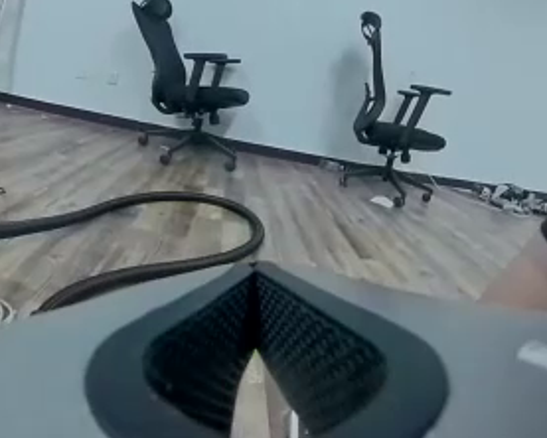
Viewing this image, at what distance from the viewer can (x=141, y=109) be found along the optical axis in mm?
2001

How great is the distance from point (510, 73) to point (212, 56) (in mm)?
2825

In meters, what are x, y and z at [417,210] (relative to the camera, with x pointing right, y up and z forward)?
(0.870, 0.020, 1.776)

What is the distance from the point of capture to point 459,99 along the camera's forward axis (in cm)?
228.3

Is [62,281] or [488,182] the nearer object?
[62,281]

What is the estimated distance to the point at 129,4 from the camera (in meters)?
1.62

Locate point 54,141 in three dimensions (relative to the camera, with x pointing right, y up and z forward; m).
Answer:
(-1.229, 0.362, 1.385)

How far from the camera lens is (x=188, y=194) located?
122.2 centimetres

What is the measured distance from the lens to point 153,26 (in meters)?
1.47

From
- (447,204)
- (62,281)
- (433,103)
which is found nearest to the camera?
(62,281)

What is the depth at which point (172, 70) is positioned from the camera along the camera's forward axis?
60.48 inches

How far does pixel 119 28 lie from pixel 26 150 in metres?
1.21

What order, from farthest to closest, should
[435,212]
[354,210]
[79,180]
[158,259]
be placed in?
[435,212] > [354,210] > [79,180] > [158,259]

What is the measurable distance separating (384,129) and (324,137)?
22.30 inches

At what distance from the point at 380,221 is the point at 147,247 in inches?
42.74

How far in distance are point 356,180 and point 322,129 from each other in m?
0.47

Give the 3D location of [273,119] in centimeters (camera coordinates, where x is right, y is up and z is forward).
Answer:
(0.8, 74.2, 216.1)

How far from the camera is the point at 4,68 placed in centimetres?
166.7

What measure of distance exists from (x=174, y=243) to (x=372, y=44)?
1.66 m

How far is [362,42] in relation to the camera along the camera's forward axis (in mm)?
1973

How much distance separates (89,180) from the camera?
111.8 cm

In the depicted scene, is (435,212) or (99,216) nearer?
(99,216)
